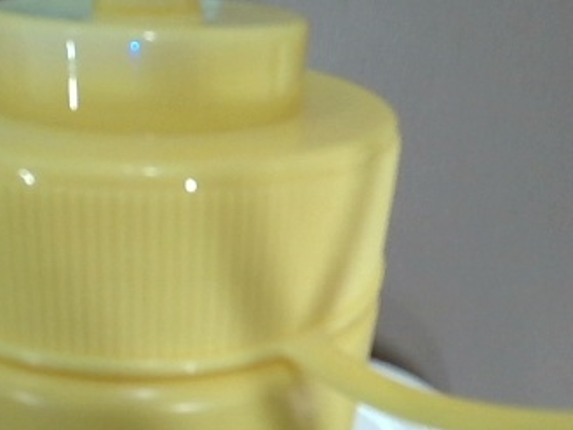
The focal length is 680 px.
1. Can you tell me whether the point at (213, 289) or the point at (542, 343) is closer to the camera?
point at (213, 289)
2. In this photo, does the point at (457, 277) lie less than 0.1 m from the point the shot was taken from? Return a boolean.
false
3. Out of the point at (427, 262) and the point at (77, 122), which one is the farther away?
point at (427, 262)
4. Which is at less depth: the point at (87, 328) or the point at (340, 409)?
point at (87, 328)
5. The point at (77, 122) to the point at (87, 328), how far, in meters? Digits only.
0.024
